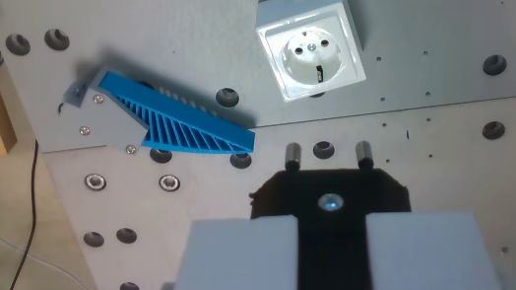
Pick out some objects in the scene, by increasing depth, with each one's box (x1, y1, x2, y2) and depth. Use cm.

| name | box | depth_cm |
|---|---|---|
| blue plastic bracket | [98, 71, 255, 154] | 44.6 |
| silver bolt | [160, 175, 180, 191] | 51.5 |
| silver bolt | [85, 174, 106, 191] | 51.5 |

